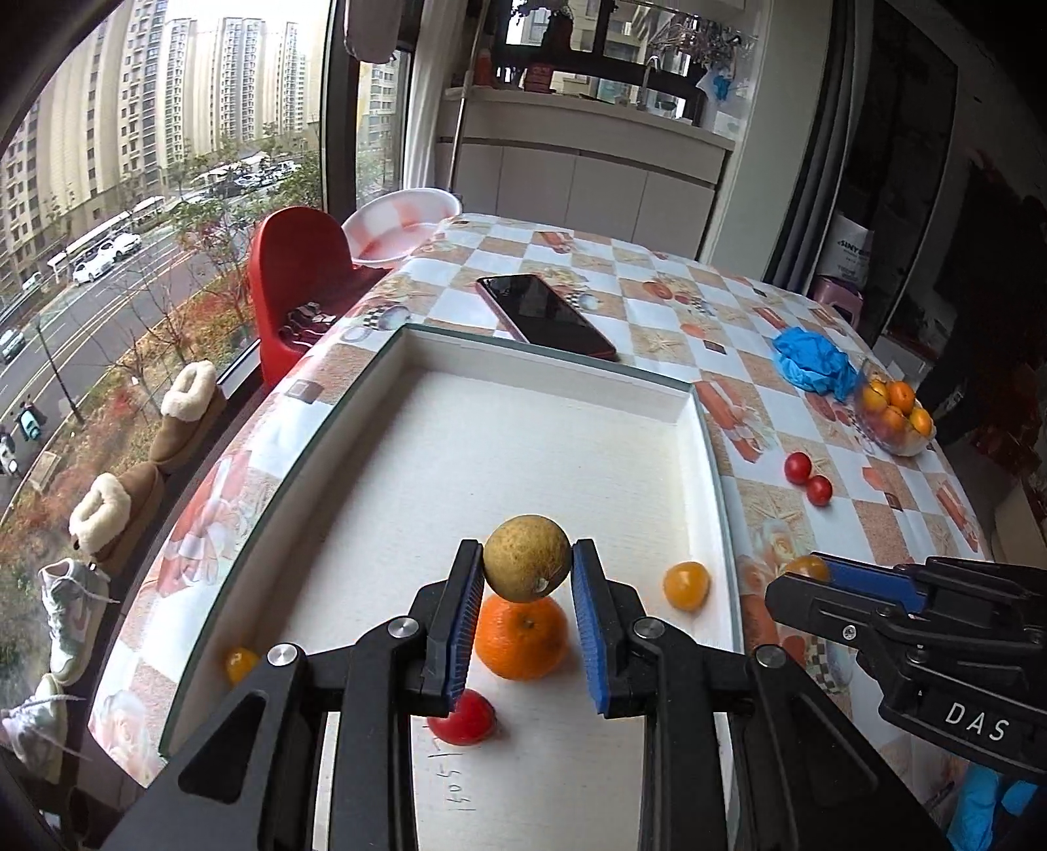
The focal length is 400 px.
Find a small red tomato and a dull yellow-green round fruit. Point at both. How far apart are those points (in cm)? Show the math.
Small red tomato: pixel (470, 722), depth ≈ 11.5 cm
Dull yellow-green round fruit: pixel (529, 550), depth ≈ 10.8 cm
Offset across the image ≈ 6.9 cm
Depth offset = 11.5 - 10.8 = 0.7 cm
Total distance = sqrt(offset across the image^2 + depth offset^2) = sqrt(6.9^2 + 0.7^2) = 6.9 cm
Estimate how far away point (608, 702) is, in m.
0.063
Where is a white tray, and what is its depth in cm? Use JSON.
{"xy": [459, 433], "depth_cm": 24.6}
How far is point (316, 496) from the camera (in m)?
0.193
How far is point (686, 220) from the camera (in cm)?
138.2
